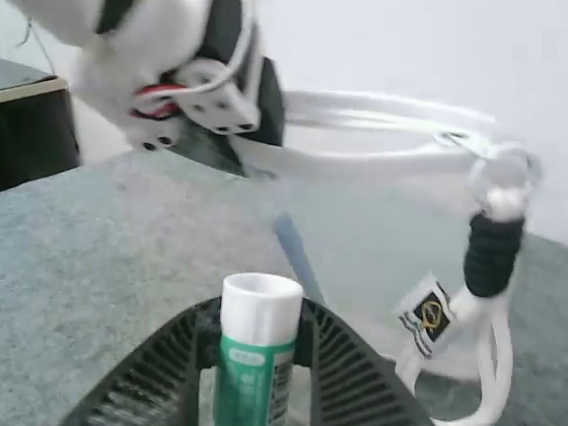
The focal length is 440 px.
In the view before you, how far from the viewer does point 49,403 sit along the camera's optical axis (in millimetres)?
291

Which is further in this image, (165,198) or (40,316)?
(165,198)

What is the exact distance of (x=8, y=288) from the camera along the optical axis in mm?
388

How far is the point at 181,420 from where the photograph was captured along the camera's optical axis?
0.083 metres

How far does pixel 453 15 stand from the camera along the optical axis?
43.9cm

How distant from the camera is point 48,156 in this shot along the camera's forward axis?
4.738 feet

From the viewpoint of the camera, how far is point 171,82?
0.167m

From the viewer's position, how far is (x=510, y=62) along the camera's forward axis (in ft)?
1.371

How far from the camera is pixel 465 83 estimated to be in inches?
17.81

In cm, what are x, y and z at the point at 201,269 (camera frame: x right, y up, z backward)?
(-7.5, -5.1, -40.1)

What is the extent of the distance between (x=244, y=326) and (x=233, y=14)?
0.114m

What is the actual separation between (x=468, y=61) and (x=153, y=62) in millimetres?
377

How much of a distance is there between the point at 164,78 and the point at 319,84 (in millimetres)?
442

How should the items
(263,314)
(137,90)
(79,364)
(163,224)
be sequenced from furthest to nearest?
(163,224) → (79,364) → (137,90) → (263,314)

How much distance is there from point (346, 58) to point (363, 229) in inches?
8.73

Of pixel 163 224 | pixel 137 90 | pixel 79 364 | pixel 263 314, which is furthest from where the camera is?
pixel 163 224

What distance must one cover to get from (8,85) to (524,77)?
4.456ft

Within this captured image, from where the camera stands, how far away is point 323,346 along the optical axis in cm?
10.4

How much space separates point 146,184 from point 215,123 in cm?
37.8

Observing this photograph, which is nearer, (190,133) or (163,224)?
(190,133)

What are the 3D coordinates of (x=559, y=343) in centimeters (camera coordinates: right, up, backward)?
(20.4, -9.7, -33.0)

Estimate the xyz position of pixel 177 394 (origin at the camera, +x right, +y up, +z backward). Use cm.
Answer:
(-2.1, -3.6, -8.8)

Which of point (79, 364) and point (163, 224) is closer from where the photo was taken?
point (79, 364)
